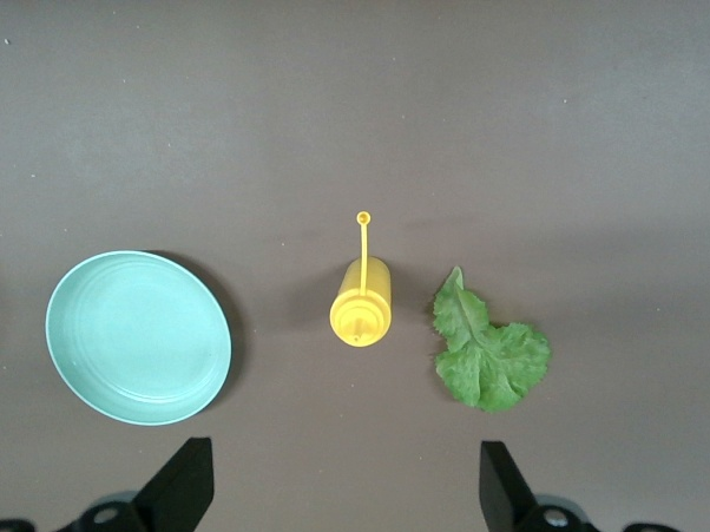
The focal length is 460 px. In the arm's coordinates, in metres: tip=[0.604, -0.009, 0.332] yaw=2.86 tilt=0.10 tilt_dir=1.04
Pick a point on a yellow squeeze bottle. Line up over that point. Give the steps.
Yellow squeeze bottle: pixel (360, 312)
Spot straight below the gripper: (368, 315)
Offset right in the picture ≈ -0.007 m
Offset up in the picture ≈ 0.002 m
Picture right, in the arm's axes = (cos(yaw), sin(yaw)) = (cos(2.86), sin(2.86)) = (-0.961, 0.278)
Picture up, in the arm's axes = (-sin(yaw), cos(yaw)) = (-0.278, -0.961)
Move = offset right · picture right + offset up · picture up = -0.007 · (-0.961, 0.278) + 0.002 · (-0.278, -0.961) = (0.006, -0.004) m
Target = tip + move = (0.604, -0.009) + (0.006, -0.004) = (0.610, -0.013) m
Length of the move = √(0.006² + (-0.004)²) = 0.007 m
Lined up to begin with (within 0.02 m)? 0.007 < 0.02, so yes
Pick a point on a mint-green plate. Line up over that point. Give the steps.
Mint-green plate: pixel (139, 336)
Spot straight below the gripper: (368, 315)
Offset right in the picture ≈ -0.261 m
Offset up in the picture ≈ -0.065 m
Picture right, in the arm's axes = (cos(yaw), sin(yaw)) = (cos(2.86), sin(2.86)) = (-0.961, 0.278)
Picture up, in the arm's axes = (-sin(yaw), cos(yaw)) = (-0.278, -0.961)
Move = offset right · picture right + offset up · picture up = -0.261 · (-0.961, 0.278) + (-0.065) · (-0.278, -0.961) = (0.269, -0.010) m
Target = tip + move = (0.604, -0.009) + (0.269, -0.010) = (0.873, -0.019) m
Length of the move = √(0.269² + (-0.010)²) = 0.269 m
Lined up to begin with (within 0.02 m)? 0.269 ≥ 0.02, so no
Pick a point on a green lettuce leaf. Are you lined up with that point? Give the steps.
Green lettuce leaf: pixel (488, 368)
Spot straight below the gripper: (368, 315)
Offset right in the picture ≈ 0.124 m
Offset up in the picture ≈ -0.102 m
Picture right, in the arm's axes = (cos(yaw), sin(yaw)) = (cos(2.86), sin(2.86)) = (-0.961, 0.278)
Picture up, in the arm's axes = (-sin(yaw), cos(yaw)) = (-0.278, -0.961)
Move = offset right · picture right + offset up · picture up = 0.124 · (-0.961, 0.278) + (-0.102) · (-0.278, -0.961) = (-0.091, 0.132) m
Target = tip + move = (0.604, -0.009) + (-0.091, 0.132) = (0.513, 0.123) m
Length of the move = √((-0.091)² + 0.132²) = 0.160 m
Lined up (within 0.02 m)? 0.160 ≥ 0.02, so no
